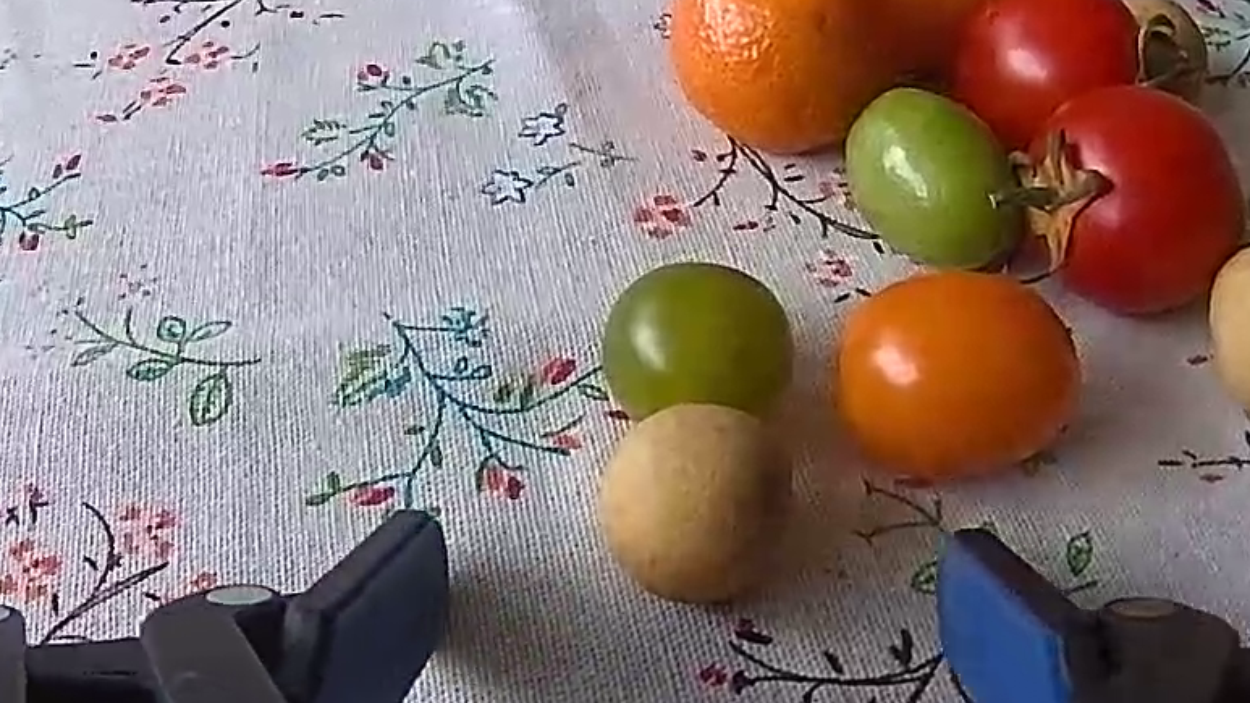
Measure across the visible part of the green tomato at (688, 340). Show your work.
Real size ≈ 2.7 cm
Edge pixels: (602, 341), (792, 339)
Size in pixels = √((792 − 602)² + (341 − 339)²) = 190 px
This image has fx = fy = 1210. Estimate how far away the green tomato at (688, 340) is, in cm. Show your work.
Distance = focal length × real size ÷ size in pixels = 1210 × 2.7 ÷ 190 = 17.2 cm
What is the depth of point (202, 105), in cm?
23.2
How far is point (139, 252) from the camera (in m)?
0.202
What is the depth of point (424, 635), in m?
0.132
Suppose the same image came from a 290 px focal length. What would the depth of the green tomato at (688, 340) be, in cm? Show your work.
Distance = focal length × real size ÷ size in pixels = 290 × 2.7 ÷ 190 = 4.1 cm
